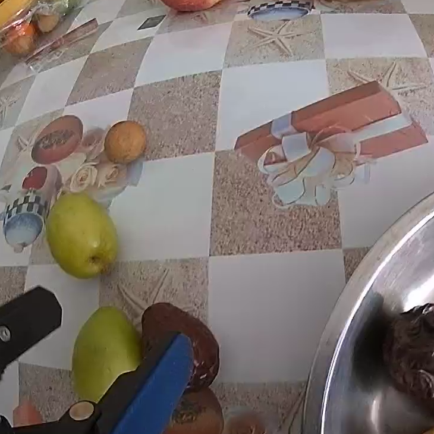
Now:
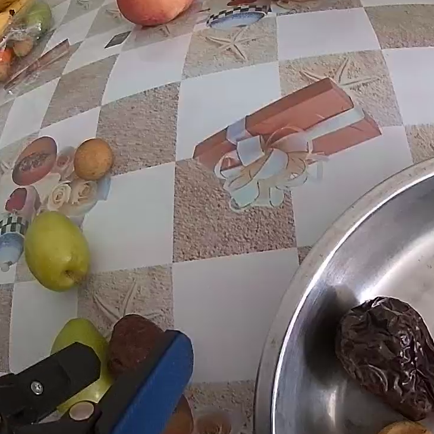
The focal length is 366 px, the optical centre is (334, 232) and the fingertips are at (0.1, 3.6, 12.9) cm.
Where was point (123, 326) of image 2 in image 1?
[158, 317]
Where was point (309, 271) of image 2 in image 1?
[366, 275]
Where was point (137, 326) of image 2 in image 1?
[169, 318]
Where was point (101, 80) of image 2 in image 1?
[134, 62]
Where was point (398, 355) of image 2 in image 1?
out of view
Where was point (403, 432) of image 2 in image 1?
out of view
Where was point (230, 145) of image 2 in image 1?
[275, 139]
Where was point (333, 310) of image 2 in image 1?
[381, 314]
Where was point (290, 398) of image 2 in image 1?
[337, 401]
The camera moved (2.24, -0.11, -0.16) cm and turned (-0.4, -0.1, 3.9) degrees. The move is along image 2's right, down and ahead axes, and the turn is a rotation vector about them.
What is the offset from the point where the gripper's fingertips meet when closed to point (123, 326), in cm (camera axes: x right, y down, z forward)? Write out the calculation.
Same point in image 1: (158, 317)
Lens distortion: too large to triangulate
Depth by eye ≈ 13.7 cm
Right of the camera ≈ -9.2 cm
Down from the camera ≈ 4.1 cm
Offset = (right, down, depth) - fingertips = (-9.2, 4.1, 13.7) - (0.1, 3.6, 12.9) = (-9.3, 0.5, 0.8) cm
If I closed now, would that point be between the fingertips? no
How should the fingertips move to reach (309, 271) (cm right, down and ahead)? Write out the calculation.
Same point in image 1: (366, 275)
Lens distortion: small
Corrected for the turn = (366, 275) rotated by (0.4, 0.1, -3.9) degrees = (369, 270)
Parallax in x = 369 - 309 = 60 px
Pixels from centre = 369 - 334 = 35 px
Depth = (focal length · move right - pixels from centre · move ahead) / parallax = (366 · 2.24 - 35 · (-0.16)) / 60 = (819.84 - (-5.6)) / 60 = 825.44 / 60 = 13.8 cm
Right of the camera = (x - centre x) · depth / focal length = (309 - 334) · 13.8 / 366 = -0.9 cm
Down from the camera = (y - centre y) · depth / focal length = (271 - 232) · 13.8 / 366 = 1.5 cm
Offset = (right, down, depth) - fingertips = (-0.9, 1.5, 13.8) - (0.1, 3.6, 12.9) = (-1.0, -2.1, 0.9) cm
If I closed now, would that point be between the fingertips? no
